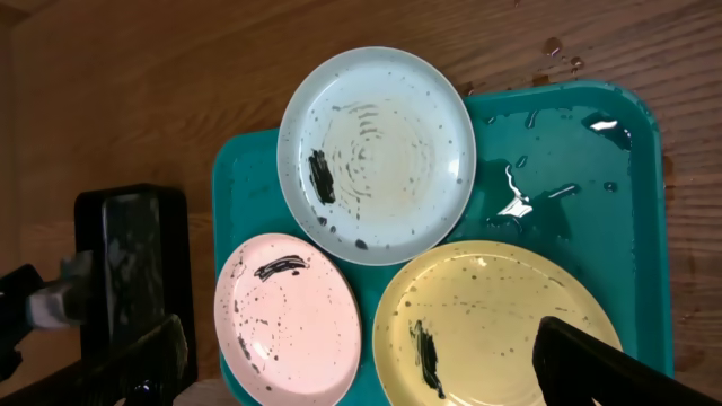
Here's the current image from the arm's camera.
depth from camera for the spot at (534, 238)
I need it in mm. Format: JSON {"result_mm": 284}
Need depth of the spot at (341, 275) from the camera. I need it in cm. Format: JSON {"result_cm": 34.4}
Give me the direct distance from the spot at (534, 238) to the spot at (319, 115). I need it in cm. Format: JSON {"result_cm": 21.6}
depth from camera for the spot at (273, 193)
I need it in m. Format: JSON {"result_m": 0.400}
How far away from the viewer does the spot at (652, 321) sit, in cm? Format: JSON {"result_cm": 24.5}
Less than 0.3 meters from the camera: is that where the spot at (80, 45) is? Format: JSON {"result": false}
